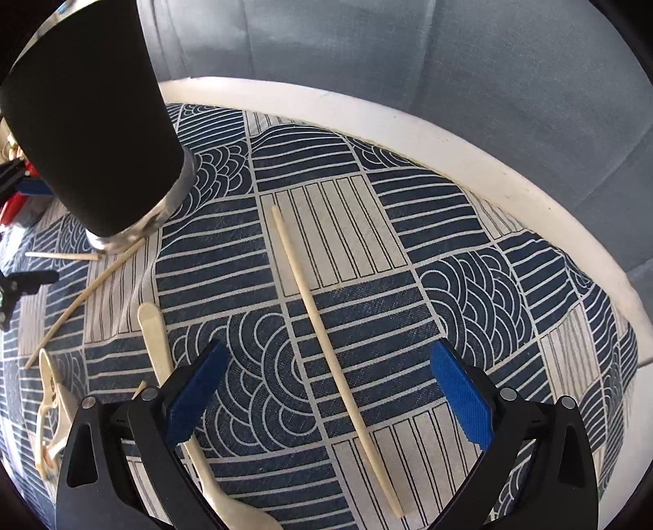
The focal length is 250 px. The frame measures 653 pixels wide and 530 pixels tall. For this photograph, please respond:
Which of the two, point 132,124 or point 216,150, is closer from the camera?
point 132,124

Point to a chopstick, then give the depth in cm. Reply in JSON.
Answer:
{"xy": [321, 332], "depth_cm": 12.0}

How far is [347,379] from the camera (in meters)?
0.111

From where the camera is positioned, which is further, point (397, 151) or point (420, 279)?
point (397, 151)

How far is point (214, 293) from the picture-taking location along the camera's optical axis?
128 millimetres

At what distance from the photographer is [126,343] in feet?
0.363

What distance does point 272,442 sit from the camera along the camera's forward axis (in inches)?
3.80

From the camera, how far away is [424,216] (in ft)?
0.508

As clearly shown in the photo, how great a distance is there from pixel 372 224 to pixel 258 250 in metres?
0.070

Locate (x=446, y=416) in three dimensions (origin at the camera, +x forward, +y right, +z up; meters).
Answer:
(0.103, 0.062, -0.075)

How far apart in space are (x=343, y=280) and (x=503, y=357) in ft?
0.356

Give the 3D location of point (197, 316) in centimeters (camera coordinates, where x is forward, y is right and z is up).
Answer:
(12.2, -6.9, -2.4)

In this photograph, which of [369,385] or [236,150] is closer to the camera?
[369,385]

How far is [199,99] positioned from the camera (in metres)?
0.237

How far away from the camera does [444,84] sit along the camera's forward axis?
0.152 metres

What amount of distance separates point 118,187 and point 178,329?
96 mm

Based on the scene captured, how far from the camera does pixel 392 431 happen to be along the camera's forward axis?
0.101 meters

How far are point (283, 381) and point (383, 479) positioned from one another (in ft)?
0.238
